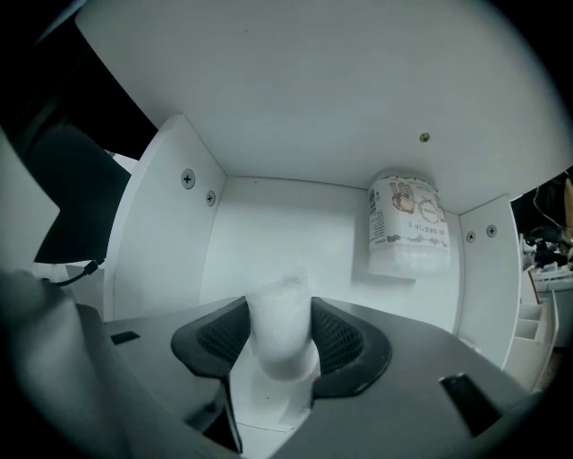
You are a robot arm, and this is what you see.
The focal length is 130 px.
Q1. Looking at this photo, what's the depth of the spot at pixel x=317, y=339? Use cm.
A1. 8.7 centimeters

